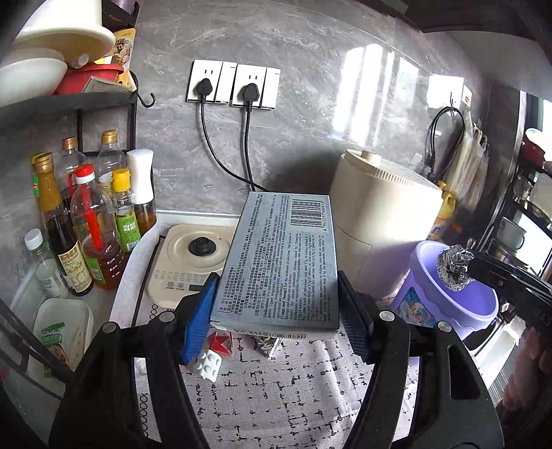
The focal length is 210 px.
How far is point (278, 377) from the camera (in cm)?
23.8
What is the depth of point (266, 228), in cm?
13.5
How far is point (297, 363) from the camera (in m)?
0.263
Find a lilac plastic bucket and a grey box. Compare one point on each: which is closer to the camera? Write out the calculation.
Lilac plastic bucket: at (422, 301), depth ≈ 23.0 cm
Grey box: at (278, 281), depth ≈ 10.7 cm
Comparison: 10.7 < 23.0
Answer: grey box
